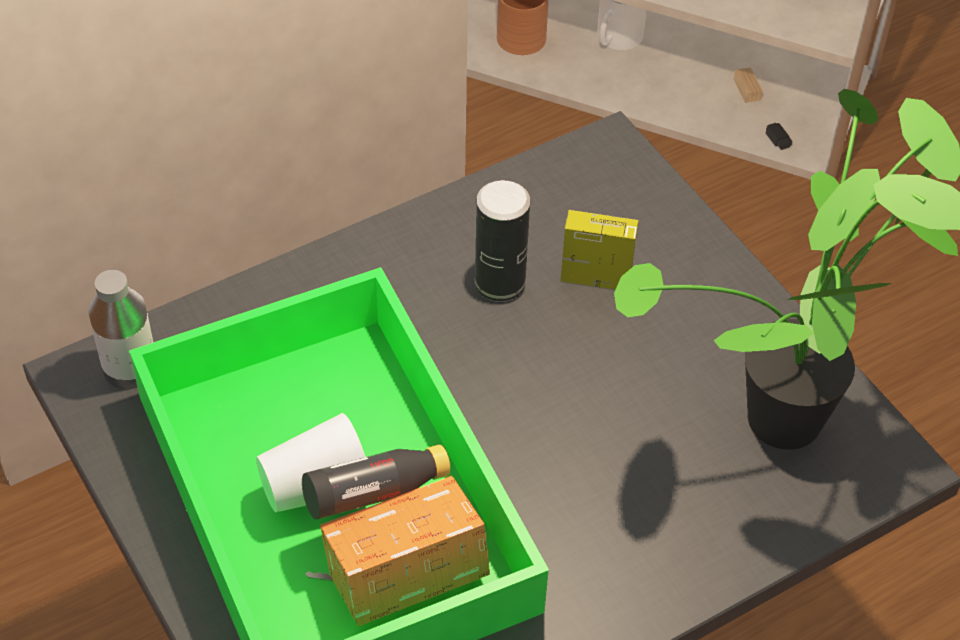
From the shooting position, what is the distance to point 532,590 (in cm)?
151.7

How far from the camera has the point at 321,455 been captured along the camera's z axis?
5.167 feet

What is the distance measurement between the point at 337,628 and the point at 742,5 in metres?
1.491

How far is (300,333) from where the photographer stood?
172.3 centimetres

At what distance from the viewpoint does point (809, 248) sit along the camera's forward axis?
274.7cm

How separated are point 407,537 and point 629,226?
427 millimetres

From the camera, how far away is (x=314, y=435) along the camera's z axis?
1589 millimetres

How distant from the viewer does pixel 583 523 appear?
1.620m

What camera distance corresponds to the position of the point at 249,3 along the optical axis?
204.6 centimetres

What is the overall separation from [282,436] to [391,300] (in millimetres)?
170

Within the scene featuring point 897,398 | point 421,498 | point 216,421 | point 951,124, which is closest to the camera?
point 421,498

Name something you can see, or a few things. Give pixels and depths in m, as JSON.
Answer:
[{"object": "can", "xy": [501, 240], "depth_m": 1.709}, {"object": "box", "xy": [405, 550], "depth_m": 1.500}]

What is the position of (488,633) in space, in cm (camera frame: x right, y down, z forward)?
(0.8, 28.1, 154.2)

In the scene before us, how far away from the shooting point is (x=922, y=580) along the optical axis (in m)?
2.366

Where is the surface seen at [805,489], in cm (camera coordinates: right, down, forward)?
(31.2, 16.2, 164.9)

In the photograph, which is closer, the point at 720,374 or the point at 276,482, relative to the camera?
the point at 276,482

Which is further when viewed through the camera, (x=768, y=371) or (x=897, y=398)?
(x=897, y=398)

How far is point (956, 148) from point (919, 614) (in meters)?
1.031
